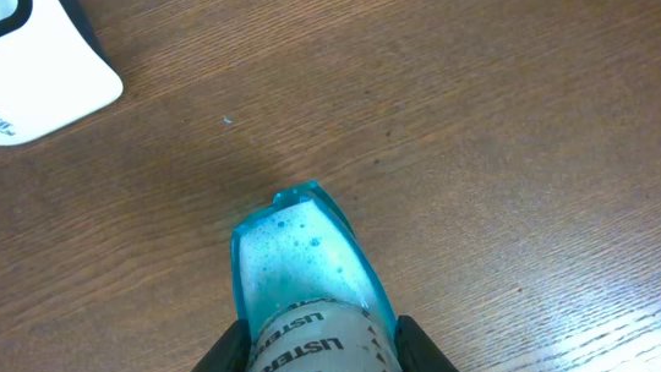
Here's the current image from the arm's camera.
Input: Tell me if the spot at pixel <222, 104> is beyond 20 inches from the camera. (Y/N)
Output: N.
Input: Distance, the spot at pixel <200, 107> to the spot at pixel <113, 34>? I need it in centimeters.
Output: 7.8 centimeters.
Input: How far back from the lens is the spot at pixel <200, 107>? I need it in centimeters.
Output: 26.1 centimeters.
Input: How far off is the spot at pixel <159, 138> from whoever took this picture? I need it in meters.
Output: 0.258 meters.
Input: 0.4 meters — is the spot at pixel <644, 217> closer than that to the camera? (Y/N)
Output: Y.
